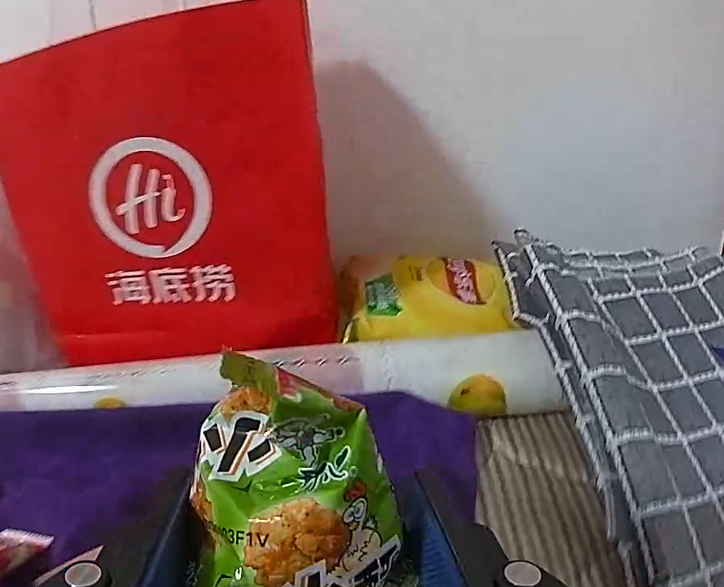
In camera coordinates, point column 519, row 323 has a depth of 38.1 cm.
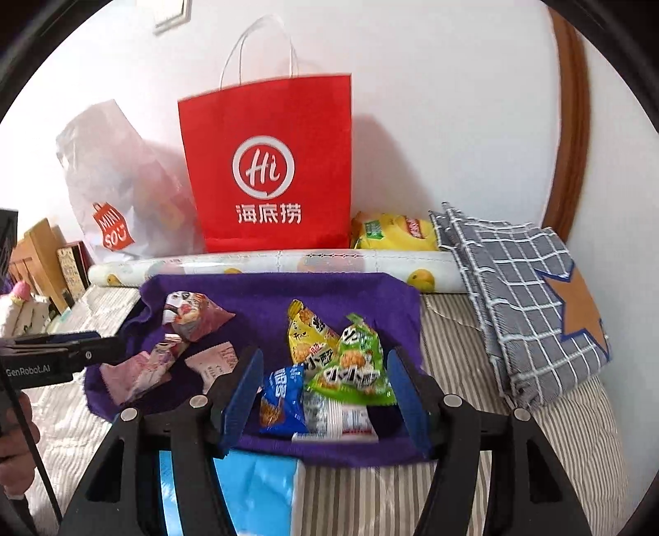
In camera coordinates, point column 379, row 329 has a depth of 27.3 cm.
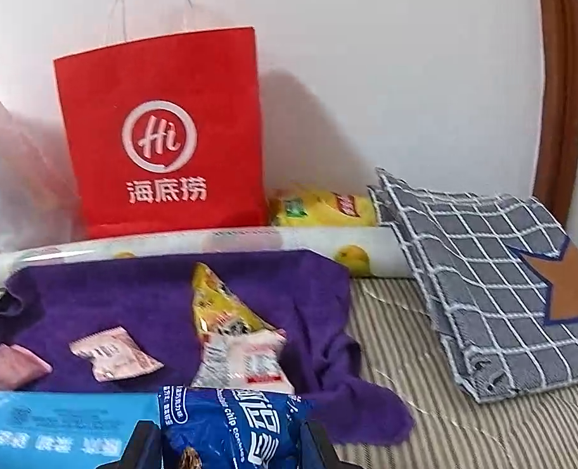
In camera coordinates, point column 300, row 153 has a depth of 56.0 cm.
